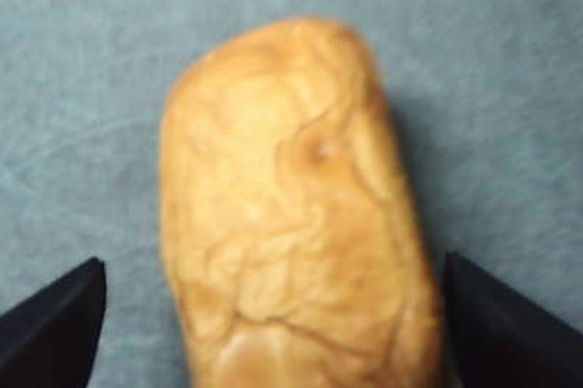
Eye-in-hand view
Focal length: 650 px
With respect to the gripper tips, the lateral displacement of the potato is 0.003 metres to the right.
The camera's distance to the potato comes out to 0.105 metres.
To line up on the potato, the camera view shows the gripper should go up.
